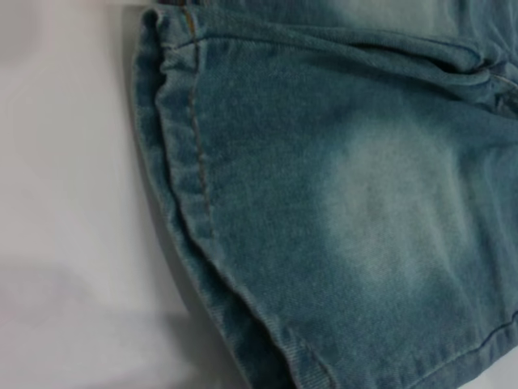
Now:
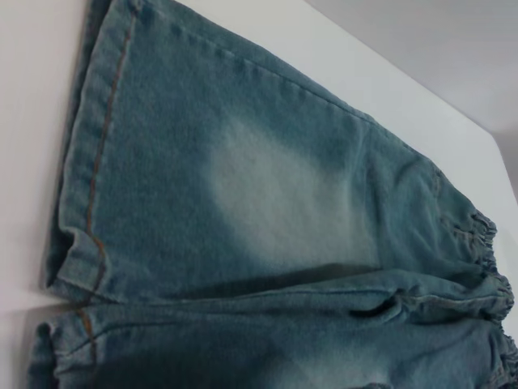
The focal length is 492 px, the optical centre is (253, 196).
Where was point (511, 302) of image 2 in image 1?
out of view
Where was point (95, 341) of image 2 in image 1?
[198, 44]
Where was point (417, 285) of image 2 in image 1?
[504, 61]
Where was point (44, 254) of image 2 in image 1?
out of view
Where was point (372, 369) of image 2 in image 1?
[445, 147]
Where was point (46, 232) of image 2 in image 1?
out of view
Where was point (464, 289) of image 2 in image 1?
out of view
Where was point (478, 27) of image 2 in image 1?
out of view
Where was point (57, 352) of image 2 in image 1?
[164, 44]
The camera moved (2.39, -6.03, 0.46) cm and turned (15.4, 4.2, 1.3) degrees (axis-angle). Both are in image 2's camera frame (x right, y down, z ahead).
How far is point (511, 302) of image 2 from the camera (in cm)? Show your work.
Match in image 1: out of view, so can't triangulate
Depth by eye ≈ 50.7 cm
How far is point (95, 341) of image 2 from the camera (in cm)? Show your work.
Match in image 1: (198, 44)
Lens distortion: small
Without the rotation = (198, 44) rotated by (-15.4, -4.2, -1.3) degrees = (162, 182)
Parallax in y = 182 − 341 = -159 px
Pixels from centre = 182 − 196 = -14 px
Depth = (focal length × move down − pixels from centre × move ahead) ÷ parallax = (492 × (-6.03) − (-14) × 0.46) ÷ (-159) = (-2966.76 − (-6.44)) ÷ (-159) = -2960.32 ÷ (-159) = 18.6 cm
